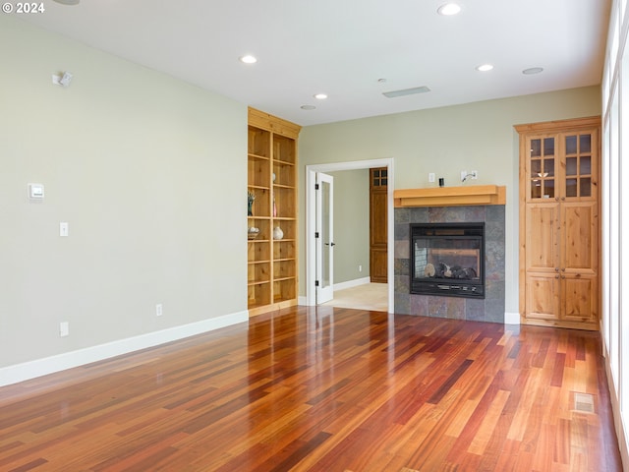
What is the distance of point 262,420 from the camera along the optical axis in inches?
109

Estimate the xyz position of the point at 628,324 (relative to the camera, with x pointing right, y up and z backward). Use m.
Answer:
(1.57, -0.45, -2.29)

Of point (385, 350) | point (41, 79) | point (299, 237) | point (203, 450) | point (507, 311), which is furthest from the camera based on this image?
point (299, 237)

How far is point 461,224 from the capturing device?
235 inches

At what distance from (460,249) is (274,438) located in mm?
4228

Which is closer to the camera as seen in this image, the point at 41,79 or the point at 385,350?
the point at 41,79

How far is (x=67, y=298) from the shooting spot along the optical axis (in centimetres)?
389

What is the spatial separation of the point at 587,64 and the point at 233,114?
395cm

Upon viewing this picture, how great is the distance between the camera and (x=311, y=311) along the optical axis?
6.68m

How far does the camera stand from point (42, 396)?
3.21 m

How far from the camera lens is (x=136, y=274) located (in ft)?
14.8

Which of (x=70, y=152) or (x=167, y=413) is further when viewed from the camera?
(x=70, y=152)

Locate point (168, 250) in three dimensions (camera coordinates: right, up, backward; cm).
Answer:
(-155, -15, -487)

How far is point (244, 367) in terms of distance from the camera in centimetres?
387

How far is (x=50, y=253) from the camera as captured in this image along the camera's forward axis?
3.78m

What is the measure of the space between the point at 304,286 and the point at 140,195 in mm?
3353

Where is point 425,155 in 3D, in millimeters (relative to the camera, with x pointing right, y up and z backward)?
(1510, 1094, -6250)

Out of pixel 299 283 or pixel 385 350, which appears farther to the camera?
pixel 299 283

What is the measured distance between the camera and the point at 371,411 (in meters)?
2.90

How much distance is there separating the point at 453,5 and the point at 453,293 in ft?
12.2

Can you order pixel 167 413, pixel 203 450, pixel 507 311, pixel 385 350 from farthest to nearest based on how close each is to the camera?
1. pixel 507 311
2. pixel 385 350
3. pixel 167 413
4. pixel 203 450

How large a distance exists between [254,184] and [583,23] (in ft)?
14.6

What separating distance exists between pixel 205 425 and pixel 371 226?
7764 mm
